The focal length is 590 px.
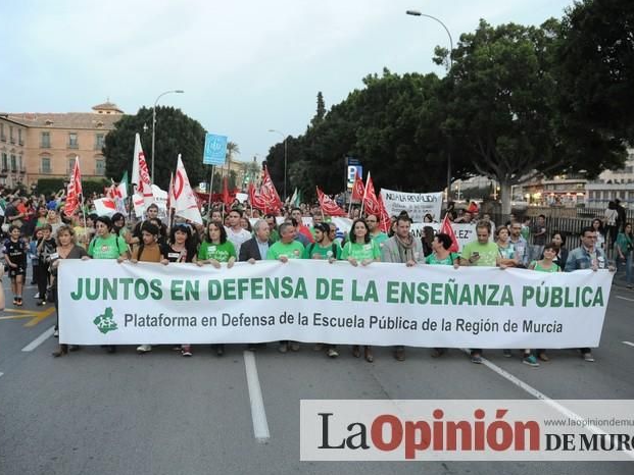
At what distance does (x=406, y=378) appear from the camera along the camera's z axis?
6441 millimetres

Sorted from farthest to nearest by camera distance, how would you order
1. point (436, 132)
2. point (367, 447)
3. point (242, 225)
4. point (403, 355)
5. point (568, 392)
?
point (436, 132) > point (242, 225) > point (403, 355) > point (568, 392) > point (367, 447)

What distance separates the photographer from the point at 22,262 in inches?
419

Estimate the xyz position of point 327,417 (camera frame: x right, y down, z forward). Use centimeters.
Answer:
(9, 160, 527)

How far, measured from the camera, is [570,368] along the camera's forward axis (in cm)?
707

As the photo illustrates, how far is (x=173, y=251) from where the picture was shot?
778 cm

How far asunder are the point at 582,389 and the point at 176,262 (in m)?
4.92

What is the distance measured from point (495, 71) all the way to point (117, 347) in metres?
24.0

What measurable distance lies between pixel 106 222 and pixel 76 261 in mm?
1271

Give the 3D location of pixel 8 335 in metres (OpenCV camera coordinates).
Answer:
(-4.28, 1.37, 8.24)

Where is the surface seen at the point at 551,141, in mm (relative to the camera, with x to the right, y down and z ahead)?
(11308, -4648, 28403)

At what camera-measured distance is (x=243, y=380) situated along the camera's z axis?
6.28 meters

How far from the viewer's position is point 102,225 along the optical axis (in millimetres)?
8163

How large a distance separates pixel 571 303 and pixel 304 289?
3.37 metres

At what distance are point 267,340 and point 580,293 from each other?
4.00 meters

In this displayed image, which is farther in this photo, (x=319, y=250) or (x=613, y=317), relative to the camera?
(x=613, y=317)

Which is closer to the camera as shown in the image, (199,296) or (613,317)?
(199,296)

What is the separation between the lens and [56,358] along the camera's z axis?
23.2ft

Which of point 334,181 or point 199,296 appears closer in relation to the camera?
point 199,296

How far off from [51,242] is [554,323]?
8370mm

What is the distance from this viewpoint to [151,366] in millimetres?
6740

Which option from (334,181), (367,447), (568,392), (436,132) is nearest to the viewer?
(367,447)

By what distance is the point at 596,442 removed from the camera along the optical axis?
4892mm
